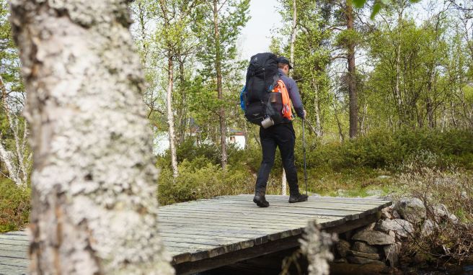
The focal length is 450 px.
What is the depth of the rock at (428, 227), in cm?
757.2
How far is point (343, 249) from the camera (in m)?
8.039
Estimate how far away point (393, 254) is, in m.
7.488
